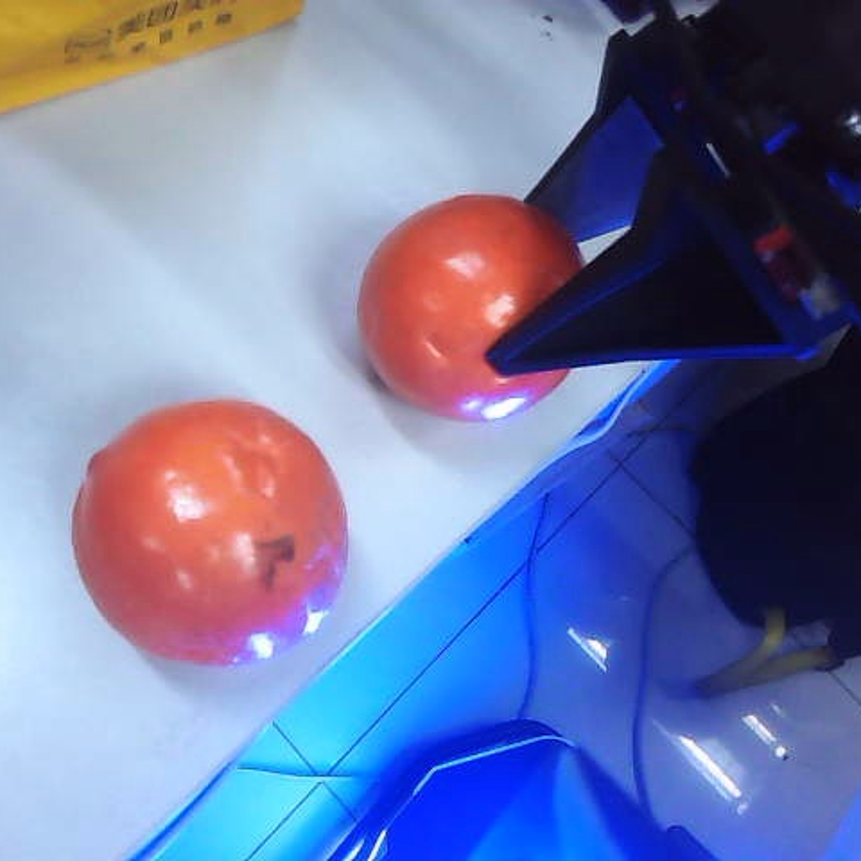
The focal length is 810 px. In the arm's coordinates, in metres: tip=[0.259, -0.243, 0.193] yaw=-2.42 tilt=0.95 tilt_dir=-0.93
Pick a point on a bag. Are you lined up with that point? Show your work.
Bag: at (11, 54)
Spot straight below the gripper: (221, 790)
Error right in the picture ~ -0.095 m
Error up in the picture ~ 0.241 m
Picture right, in the arm's axes = (cos(yaw), sin(yaw)) = (cos(-2.42), sin(-2.42)) = (-0.751, -0.661)
Picture up, in the arm's axes = (-sin(yaw), cos(yaw)) = (0.661, -0.751)
Move = error right * picture right + error up * picture up = -0.095 * (-0.751, -0.661) + 0.241 * (0.661, -0.751) = (0.231, -0.118) m
Target = tip + move = (0.259, -0.243) + (0.231, -0.118) = (0.490, -0.361) m
Distance to move = sqrt(0.231**2 + (-0.118)**2) = 0.259 m
Lined up (within 0.02 m)? 0.259 >= 0.02, so no
